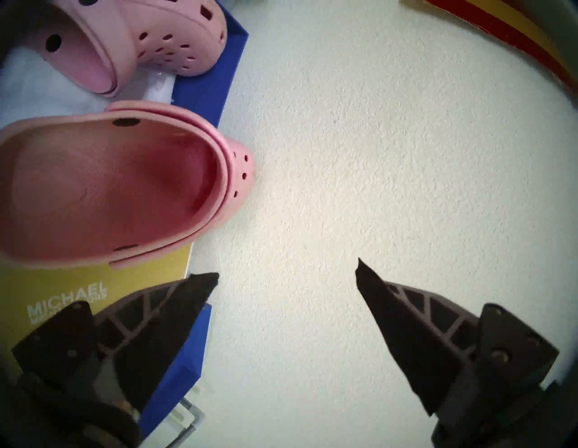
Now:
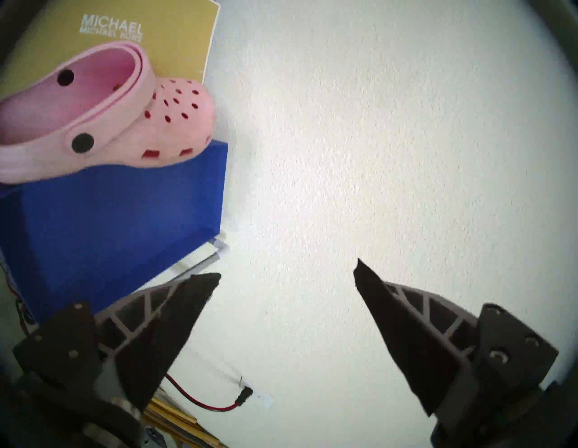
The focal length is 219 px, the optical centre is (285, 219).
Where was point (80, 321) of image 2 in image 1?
on the gripper
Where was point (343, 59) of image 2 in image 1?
[334, 289]
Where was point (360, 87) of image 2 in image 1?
[348, 322]
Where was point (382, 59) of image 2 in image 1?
hidden
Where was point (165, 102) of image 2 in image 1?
hidden
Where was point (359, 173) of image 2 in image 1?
[337, 389]
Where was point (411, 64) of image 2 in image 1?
hidden
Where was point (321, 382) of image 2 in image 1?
out of view
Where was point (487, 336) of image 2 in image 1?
on the gripper
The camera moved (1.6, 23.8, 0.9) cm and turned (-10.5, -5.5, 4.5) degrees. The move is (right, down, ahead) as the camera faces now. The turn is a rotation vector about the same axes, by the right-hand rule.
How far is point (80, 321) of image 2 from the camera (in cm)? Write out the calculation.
In image 1: it moves with the camera, so can't triangulate
Depth ≈ 5.2 cm
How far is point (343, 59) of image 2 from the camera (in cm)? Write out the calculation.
In image 1: (334, 289)
Lens distortion: too large to triangulate
Depth ≈ 26.1 cm
